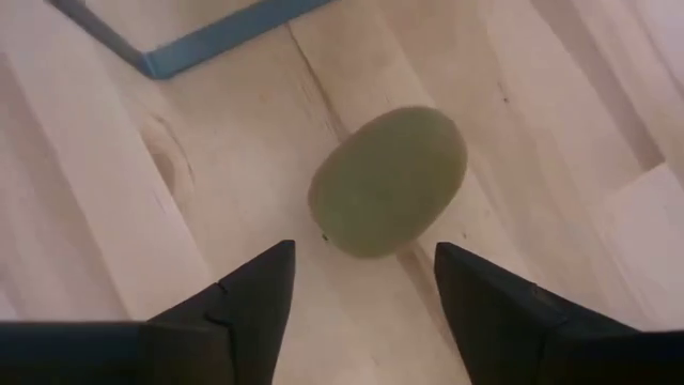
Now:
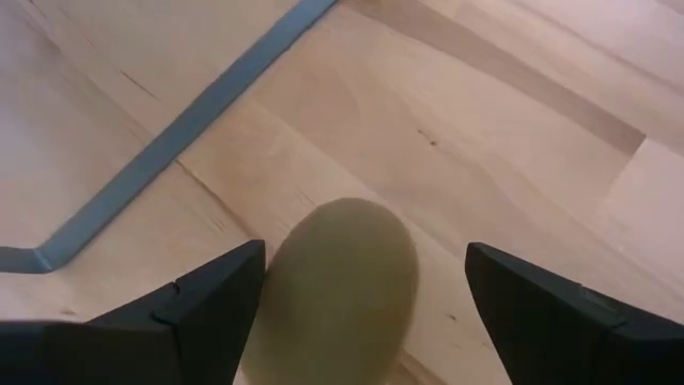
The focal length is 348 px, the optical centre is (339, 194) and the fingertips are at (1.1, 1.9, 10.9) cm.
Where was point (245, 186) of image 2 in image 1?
[339, 73]
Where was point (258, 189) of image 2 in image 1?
[349, 79]
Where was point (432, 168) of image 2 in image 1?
[496, 119]
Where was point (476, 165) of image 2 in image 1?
[530, 131]
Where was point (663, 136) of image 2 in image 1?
[676, 166]
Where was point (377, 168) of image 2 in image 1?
[454, 101]
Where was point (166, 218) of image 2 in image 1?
[264, 72]
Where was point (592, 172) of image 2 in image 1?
[612, 173]
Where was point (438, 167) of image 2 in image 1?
[501, 121]
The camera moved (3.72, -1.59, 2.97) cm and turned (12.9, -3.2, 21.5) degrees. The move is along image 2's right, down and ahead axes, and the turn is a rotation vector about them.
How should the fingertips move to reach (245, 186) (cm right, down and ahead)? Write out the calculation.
Same point in image 1: (339, 73)
Lens distortion: small
Corrected for the turn = (339, 73) rotated by (-12.9, 3.2, -21.5) degrees = (330, 159)
Disparity in x = 330 - 245 = 85 px
Pixels from centre = 330 - 339 = -9 px
Depth = (focal length * move right - pixels from centre * move ahead) / disparity = (348 * 3.72 - (-9) * 2.97) / 85 = (1294.56 - (-26.73)) / 85 = 1321.29 / 85 = 15.5 cm
Right of the camera = (x - centre x) * depth / focal length = (245 - 339) * 15.5 / 348 = -4.2 cm
Down from the camera = (y - centre y) * depth / focal length = (186 - 194) * 15.5 / 348 = -0.4 cm
Offset = (right, down, depth) - fingertips = (-4.2, -0.4, 15.5) - (1.1, 1.9, 10.9) = (-5.3, -2.3, 4.6) cm
Would the fingertips close on that exact spot? no
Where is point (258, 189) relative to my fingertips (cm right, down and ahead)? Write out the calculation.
Same point in image 1: (349, 79)
Lens distortion: small
Corrected for the turn = (349, 79) rotated by (-12.9, 3.2, -21.5) degrees = (340, 160)
Disparity in x = 340 - 258 = 82 px
Pixels from centre = 340 - 339 = 1 px
Depth = (focal length * move right - pixels from centre * move ahead) / disparity = (348 * 3.72 - 1 * 2.97) / 82 = (1294.56 - 2.97) / 82 = 1291.59 / 82 = 15.8 cm
Right of the camera = (x - centre x) * depth / focal length = (258 - 339) * 15.8 / 348 = -3.7 cm
Down from the camera = (y - centre y) * depth / focal length = (189 - 194) * 15.8 / 348 = -0.2 cm
Offset = (right, down, depth) - fingertips = (-3.7, -0.2, 15.8) - (1.1, 1.9, 10.9) = (-4.8, -2.1, 4.9) cm
Would the fingertips close on that exact spot? no
